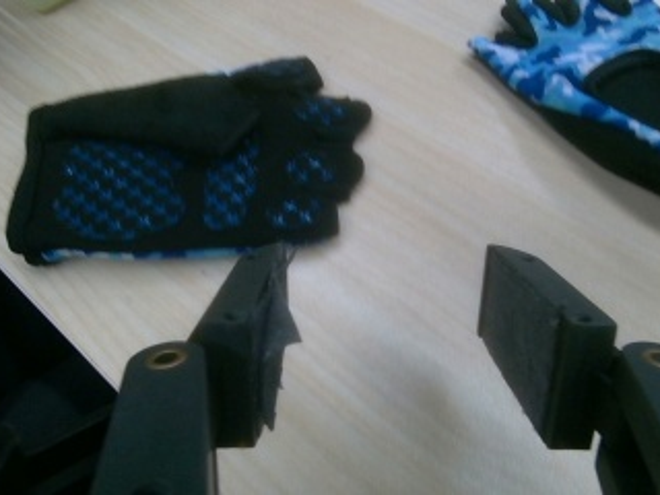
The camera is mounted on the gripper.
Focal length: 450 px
Q1. closer one? point (489, 205) / point (56, 388)
A1. Point (489, 205).

Q2. closer one? point (349, 351) / point (232, 83)
A2. Point (349, 351).

Q3. What is the depth value of point (551, 44) in centimetres? No need to be exact.
A3. 18 centimeters.

Q4. From the camera, how far is point (242, 95) in centimetres? No need to be exact.
A4. 17 centimeters.

Q5. What depth would a depth sensor at the camera report for point (619, 100) in centimetres? No need to be exact.
A5. 16 centimeters.

Q6. Distance, point (232, 83) to point (489, 205) in centimetres? No need to be exact.
A6. 11 centimeters.

Q7. what is distance between point (56, 388) and point (619, 100)
Use centimetres. No need to be exact.
A7. 32 centimeters.

Q8. How far does point (551, 44) sit from point (242, 95) in centimetres? No need to be exact.
A8. 13 centimeters.

